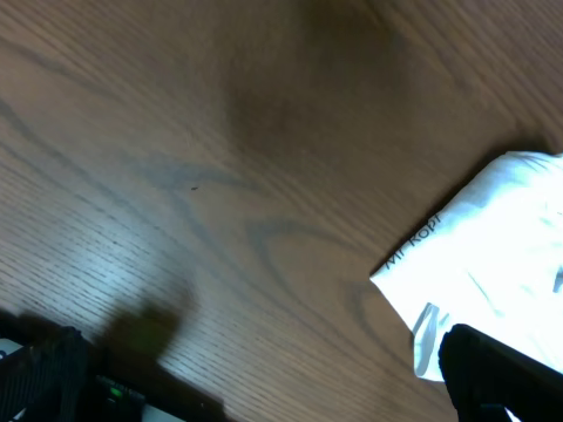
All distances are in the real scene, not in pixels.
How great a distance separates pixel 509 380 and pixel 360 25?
334mm

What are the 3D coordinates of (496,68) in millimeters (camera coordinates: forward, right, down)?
(373, 206, -137)

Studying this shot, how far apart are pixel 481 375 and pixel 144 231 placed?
0.949 ft

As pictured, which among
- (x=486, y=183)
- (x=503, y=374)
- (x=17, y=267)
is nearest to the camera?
(x=503, y=374)

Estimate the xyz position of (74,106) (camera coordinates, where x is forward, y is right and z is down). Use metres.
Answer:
(0.300, -0.168, -0.085)

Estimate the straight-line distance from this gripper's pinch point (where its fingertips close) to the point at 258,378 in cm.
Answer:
29.1

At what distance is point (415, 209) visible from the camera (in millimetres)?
372

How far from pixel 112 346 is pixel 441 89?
1.251 ft

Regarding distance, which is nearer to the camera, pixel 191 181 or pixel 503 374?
pixel 503 374

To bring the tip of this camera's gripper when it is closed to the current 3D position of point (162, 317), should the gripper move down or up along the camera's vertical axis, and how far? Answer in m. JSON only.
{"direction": "down", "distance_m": 0.060}

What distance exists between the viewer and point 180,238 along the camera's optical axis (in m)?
0.329

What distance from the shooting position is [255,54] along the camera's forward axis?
0.325 metres

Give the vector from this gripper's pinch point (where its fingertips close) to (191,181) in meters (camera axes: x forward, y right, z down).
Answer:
(0.231, -0.072, -0.060)

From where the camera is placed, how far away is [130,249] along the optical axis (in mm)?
321

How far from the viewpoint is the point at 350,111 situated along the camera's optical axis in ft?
1.142

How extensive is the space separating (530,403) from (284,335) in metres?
0.306

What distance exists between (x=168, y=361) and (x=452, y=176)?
12.57 inches

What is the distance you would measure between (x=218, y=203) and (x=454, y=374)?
26.3cm

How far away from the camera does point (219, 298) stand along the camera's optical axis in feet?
1.122

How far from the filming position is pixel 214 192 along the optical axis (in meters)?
0.331

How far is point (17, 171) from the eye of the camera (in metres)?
0.296

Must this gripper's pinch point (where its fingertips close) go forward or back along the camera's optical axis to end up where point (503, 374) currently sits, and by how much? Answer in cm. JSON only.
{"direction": "back", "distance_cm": 2.1}

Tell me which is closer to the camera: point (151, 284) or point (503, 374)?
point (503, 374)

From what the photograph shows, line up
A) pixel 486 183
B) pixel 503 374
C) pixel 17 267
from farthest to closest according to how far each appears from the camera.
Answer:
pixel 486 183, pixel 17 267, pixel 503 374

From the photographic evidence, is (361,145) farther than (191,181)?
Yes

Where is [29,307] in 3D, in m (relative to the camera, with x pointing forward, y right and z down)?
(0.309, -0.212, 0.082)

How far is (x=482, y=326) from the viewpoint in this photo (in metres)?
0.395
